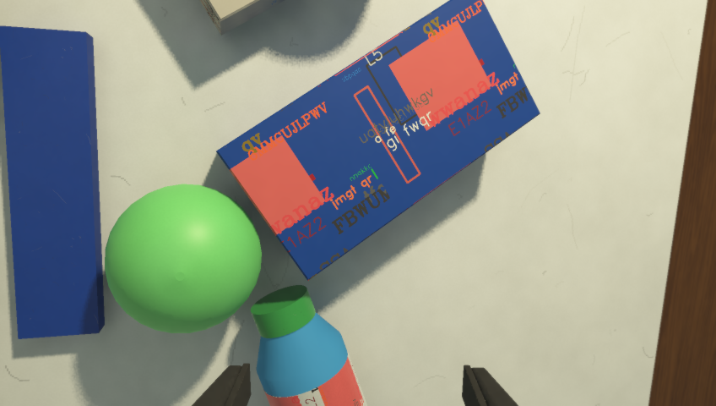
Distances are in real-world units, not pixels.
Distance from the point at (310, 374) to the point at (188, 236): 89 mm
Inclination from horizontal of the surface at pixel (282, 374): 39°
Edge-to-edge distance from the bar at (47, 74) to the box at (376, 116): 56 mm
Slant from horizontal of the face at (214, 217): 50°
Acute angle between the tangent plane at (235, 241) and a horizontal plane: 49°
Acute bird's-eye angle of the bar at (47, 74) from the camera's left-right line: 89°
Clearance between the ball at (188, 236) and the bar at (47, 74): 15 mm
